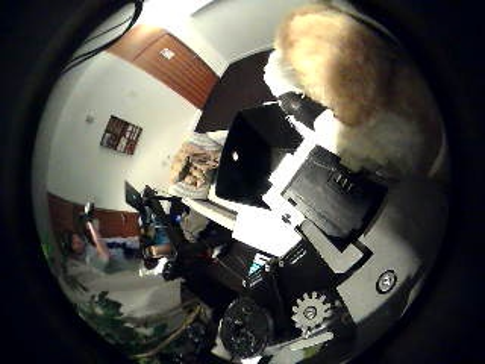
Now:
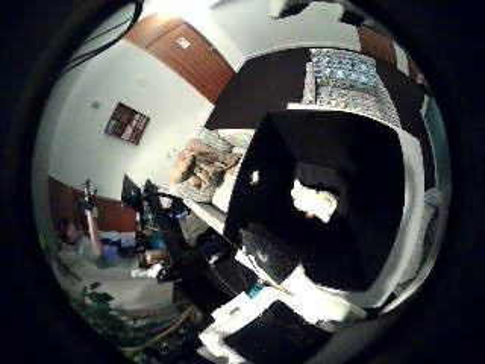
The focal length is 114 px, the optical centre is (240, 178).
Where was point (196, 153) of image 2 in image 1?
[190, 155]
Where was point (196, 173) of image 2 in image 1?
[191, 172]
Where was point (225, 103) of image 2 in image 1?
[211, 108]
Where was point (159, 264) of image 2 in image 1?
[165, 258]
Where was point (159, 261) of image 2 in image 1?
[165, 255]
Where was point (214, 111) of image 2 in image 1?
[202, 116]
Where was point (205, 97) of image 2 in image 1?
[192, 104]
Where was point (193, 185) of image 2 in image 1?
[190, 184]
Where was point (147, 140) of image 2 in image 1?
[142, 150]
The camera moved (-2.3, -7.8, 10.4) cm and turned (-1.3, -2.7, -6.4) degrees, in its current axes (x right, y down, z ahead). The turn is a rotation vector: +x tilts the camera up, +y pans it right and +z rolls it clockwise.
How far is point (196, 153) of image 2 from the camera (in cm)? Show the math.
In image 1: (190, 155)
Lens distortion: small
Without the rotation = (190, 155) rotated by (1.3, 2.7, 6.4) degrees = (199, 148)
Parallax in y = 148 - 153 = -5 px, too small to triangulate
Estimated depth: about 82.2 cm
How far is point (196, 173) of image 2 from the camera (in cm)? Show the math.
In image 1: (191, 172)
Lens distortion: small
Without the rotation = (191, 172) rotated by (1.3, 2.7, 6.4) degrees = (198, 165)
Parallax in y = 165 - 173 = -8 px, too small to triangulate
Estimated depth: about 86.8 cm
